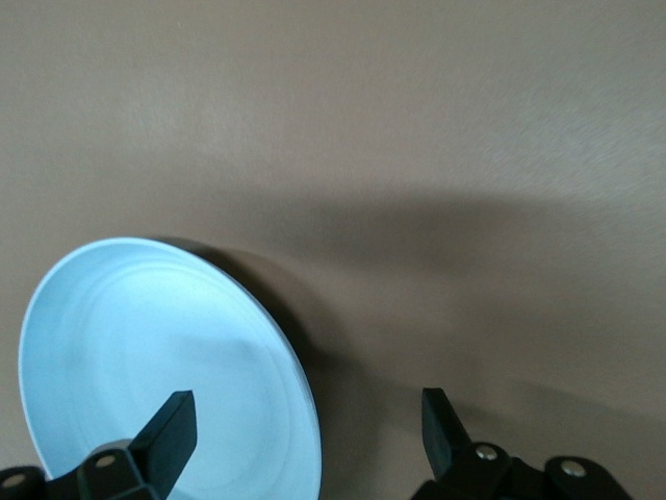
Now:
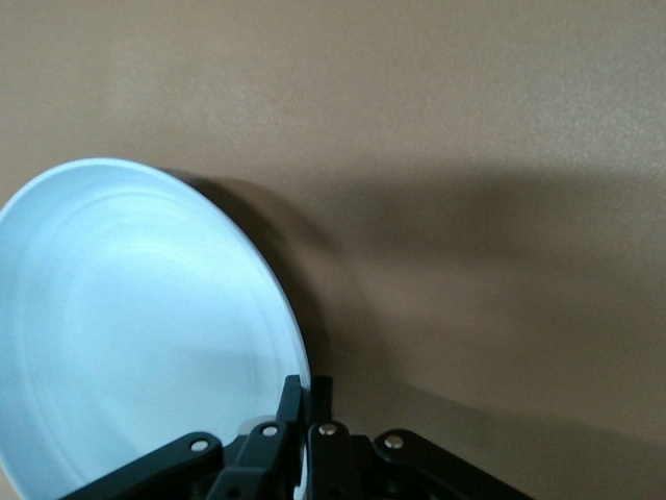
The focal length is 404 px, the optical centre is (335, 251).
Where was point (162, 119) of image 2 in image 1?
[168, 173]
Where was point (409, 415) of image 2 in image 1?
[383, 425]
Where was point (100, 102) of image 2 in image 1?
[109, 155]
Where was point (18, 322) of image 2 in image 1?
[25, 353]
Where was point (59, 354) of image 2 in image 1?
[63, 382]
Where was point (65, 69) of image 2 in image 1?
[75, 124]
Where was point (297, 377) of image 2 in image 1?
on the gripper
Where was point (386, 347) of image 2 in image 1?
[363, 369]
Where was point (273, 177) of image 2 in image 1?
[267, 228]
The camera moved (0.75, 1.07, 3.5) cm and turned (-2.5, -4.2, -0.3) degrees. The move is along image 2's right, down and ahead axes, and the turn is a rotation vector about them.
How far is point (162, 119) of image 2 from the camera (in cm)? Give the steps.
In image 1: (168, 173)
Lens distortion: small
Without the rotation = (168, 173) rotated by (2.5, 4.2, 0.3) degrees = (201, 156)
Disparity in x = 201 - 162 = 39 px
Pixels from centre = 201 - 335 = -134 px
Depth = (focal length * move right - pixels from centre * move ahead) / disparity = (404 * 0.75 - (-134) * 3.5) / 39 = (303 - (-469)) / 39 = 772 / 39 = 19.8 cm
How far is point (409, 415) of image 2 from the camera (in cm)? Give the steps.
In image 1: (383, 425)
Lens distortion: small
Without the rotation = (383, 425) rotated by (2.5, 4.2, 0.3) degrees = (411, 407)
Disparity in y = 407 - 415 = -8 px, too small to triangulate
Depth: about 16.3 cm
